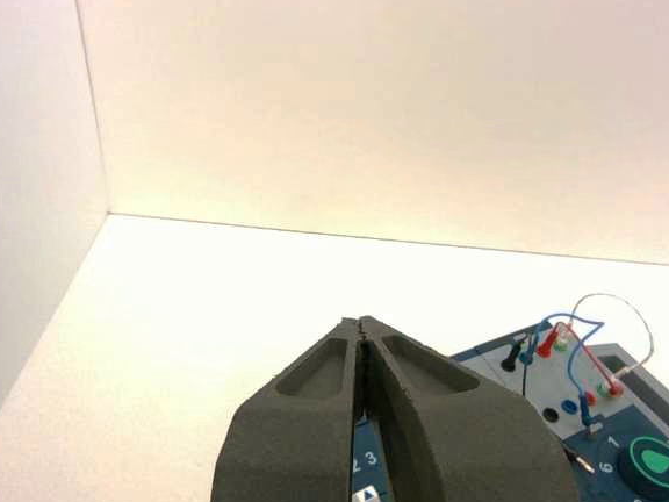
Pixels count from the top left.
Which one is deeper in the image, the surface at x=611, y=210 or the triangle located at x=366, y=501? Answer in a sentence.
In terms of distance to the camera, between the triangle located at x=366, y=501 and the surface at x=611, y=210 the larger belongs to the surface at x=611, y=210.
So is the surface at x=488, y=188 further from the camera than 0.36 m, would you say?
yes
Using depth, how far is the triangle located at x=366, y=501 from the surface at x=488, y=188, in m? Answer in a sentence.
Going straight from the triangle located at x=366, y=501 to the surface at x=488, y=188 covers 0.451 m.
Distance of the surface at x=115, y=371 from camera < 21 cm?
no
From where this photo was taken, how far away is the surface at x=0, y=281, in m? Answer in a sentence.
The camera sees the surface at x=0, y=281 at a depth of 0.468 m.
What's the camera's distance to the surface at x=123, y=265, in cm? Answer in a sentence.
The depth of the surface at x=123, y=265 is 63.9 cm.
